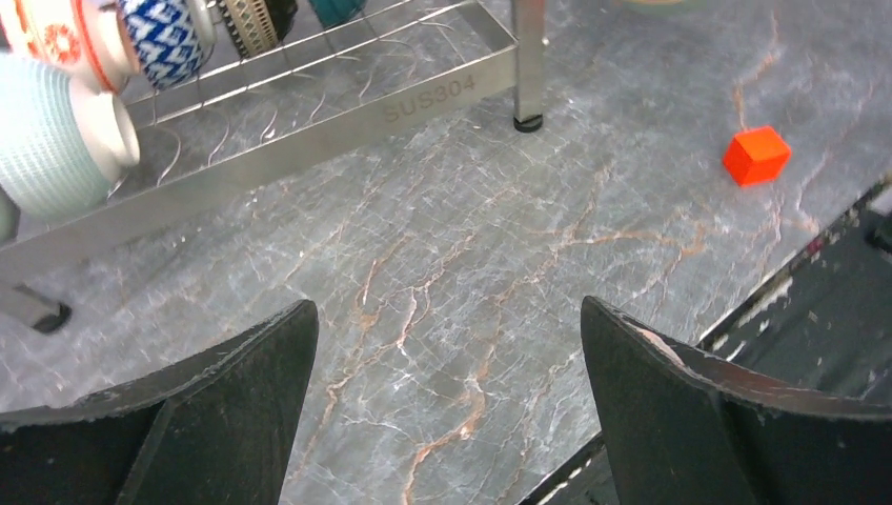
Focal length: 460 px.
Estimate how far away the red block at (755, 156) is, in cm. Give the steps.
Real size ≈ 3.9 cm
Edge pixels: (736, 133), (774, 178)
Size in the image = √((774 - 736)² + (178 - 133)²) = 59 px
Depth = focal length × real size / size in the image = 460 × 3.9 / 59 = 30.4 cm
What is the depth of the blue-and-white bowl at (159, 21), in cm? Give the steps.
Real size ≈ 4.7 cm
Edge pixels: (134, 47), (195, 26)
Size in the image = √((195 - 134)² + (47 - 26)²) = 65 px
Depth = focal length × real size / size in the image = 460 × 4.7 / 65 = 33.3 cm
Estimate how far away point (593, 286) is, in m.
0.28
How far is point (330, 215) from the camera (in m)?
0.34
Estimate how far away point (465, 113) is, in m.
0.38
